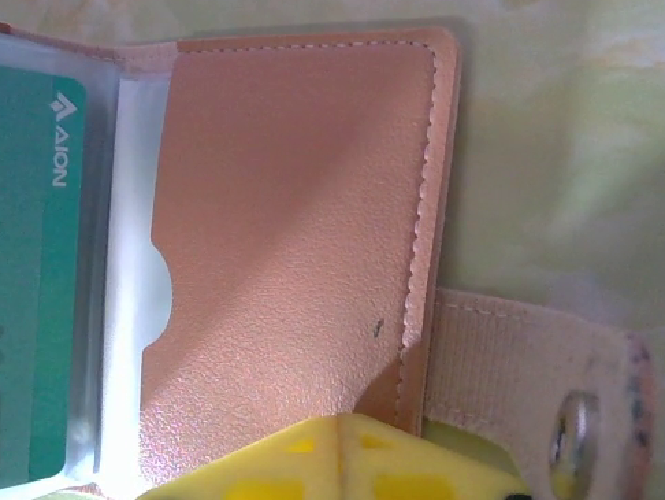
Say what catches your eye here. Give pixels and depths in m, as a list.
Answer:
- card holder (296, 260): 0.094 m

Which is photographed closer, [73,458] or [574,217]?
[574,217]

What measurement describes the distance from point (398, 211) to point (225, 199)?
0.033 metres

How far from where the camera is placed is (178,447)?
107 millimetres

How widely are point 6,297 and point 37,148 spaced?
2.9cm

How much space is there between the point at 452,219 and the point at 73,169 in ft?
0.247

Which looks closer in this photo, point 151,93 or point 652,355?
point 652,355

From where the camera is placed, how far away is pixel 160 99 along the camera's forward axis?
105 mm

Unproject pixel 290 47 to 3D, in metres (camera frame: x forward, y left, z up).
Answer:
(0.093, 0.007, 0.036)

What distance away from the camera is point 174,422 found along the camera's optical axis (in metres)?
0.107

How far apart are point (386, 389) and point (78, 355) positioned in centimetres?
6.7

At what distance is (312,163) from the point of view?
3.60 inches

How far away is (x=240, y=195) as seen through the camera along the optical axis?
9.7cm

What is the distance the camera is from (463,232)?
8.7 cm

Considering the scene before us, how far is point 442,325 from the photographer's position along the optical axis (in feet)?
0.288

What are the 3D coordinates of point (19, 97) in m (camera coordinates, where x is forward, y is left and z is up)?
(0.096, 0.058, 0.028)

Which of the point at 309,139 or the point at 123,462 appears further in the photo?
the point at 123,462

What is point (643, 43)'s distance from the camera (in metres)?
0.075
